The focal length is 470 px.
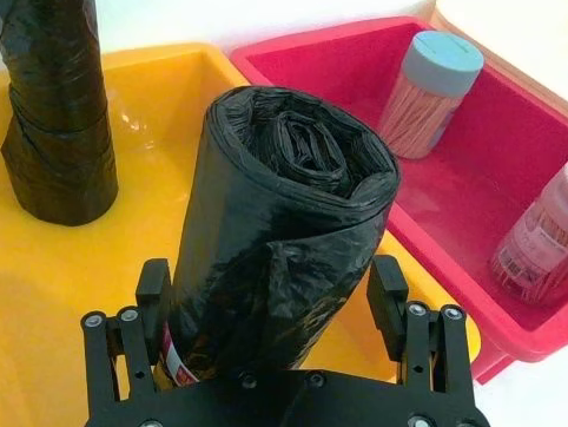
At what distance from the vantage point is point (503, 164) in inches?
14.17

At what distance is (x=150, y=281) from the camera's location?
16.0 cm

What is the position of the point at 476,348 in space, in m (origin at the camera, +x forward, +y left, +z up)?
(0.183, -0.075, -0.053)

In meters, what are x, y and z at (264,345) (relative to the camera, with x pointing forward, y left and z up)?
(0.125, 0.005, -0.036)

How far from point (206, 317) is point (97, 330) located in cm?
3.9

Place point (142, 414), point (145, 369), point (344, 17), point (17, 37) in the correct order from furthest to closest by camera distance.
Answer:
point (344, 17) → point (17, 37) → point (145, 369) → point (142, 414)

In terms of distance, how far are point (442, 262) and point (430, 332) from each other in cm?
7.0

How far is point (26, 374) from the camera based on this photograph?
20.9cm

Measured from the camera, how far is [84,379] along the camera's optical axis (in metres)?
0.213

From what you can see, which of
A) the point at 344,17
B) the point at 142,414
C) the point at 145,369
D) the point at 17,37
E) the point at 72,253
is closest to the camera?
the point at 142,414

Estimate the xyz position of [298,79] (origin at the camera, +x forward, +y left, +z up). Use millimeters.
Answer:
(355, -11, 101)

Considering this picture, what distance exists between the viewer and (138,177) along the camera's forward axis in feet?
1.013

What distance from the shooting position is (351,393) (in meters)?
0.116

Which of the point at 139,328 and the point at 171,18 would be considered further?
the point at 171,18

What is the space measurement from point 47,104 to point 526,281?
11.28 inches

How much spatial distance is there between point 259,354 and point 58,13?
0.553 ft

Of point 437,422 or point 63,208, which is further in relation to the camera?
point 63,208

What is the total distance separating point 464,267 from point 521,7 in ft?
1.222

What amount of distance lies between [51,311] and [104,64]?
5.65 inches

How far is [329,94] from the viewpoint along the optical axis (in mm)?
387

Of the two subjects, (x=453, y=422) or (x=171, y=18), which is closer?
(x=453, y=422)

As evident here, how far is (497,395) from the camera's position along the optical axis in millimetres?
258

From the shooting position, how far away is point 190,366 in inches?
5.66
